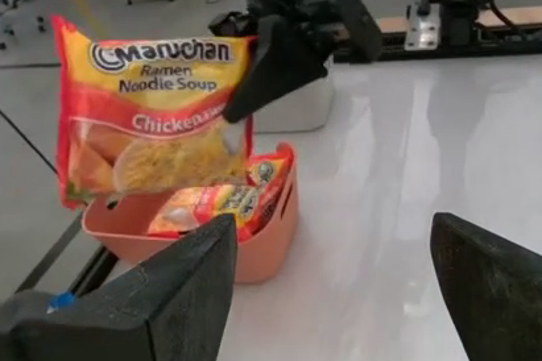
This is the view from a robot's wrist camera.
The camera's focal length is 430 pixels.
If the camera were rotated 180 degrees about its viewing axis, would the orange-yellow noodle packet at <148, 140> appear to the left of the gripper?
no

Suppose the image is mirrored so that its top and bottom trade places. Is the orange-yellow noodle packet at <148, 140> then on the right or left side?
left

